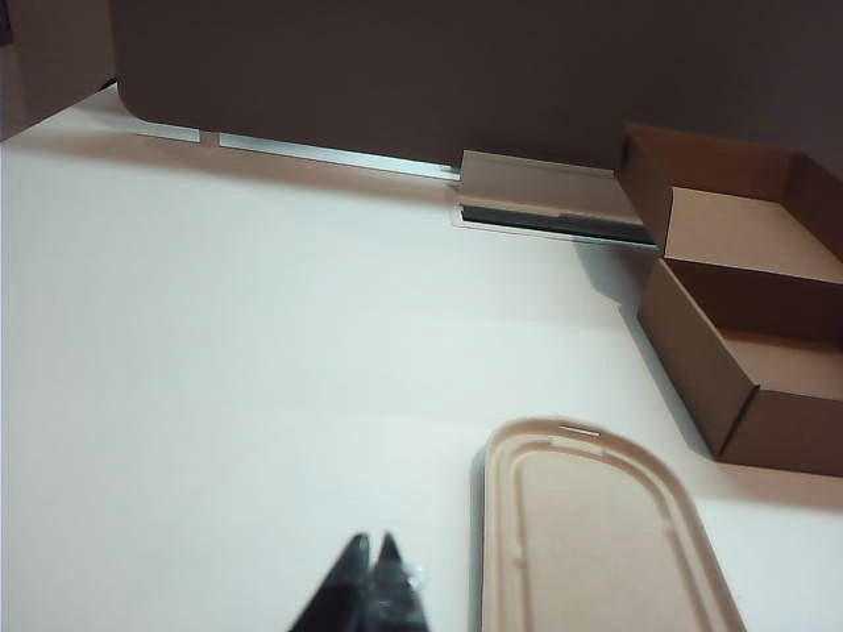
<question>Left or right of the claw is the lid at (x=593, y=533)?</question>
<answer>Right</answer>
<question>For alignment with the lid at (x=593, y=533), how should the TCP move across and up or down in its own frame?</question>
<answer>96 mm right / 186 mm down</answer>
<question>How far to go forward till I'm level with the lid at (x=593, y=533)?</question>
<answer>169 mm</answer>
